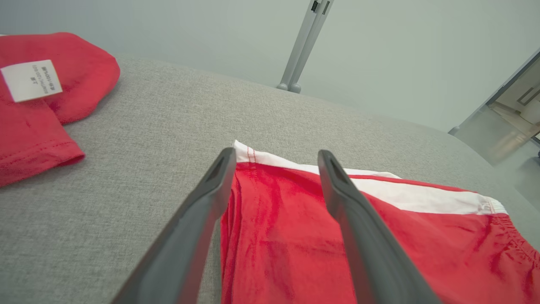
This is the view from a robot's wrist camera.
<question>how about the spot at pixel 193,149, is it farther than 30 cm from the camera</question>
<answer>No</answer>
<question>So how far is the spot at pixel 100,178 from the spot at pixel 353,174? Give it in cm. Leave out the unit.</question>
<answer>22.3</answer>
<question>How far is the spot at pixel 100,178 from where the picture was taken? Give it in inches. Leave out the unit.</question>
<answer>5.8</answer>
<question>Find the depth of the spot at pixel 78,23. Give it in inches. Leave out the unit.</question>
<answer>18.2</answer>
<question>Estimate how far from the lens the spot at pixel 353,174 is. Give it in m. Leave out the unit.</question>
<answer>0.218</answer>
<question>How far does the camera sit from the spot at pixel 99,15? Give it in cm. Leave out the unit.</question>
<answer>45.9</answer>
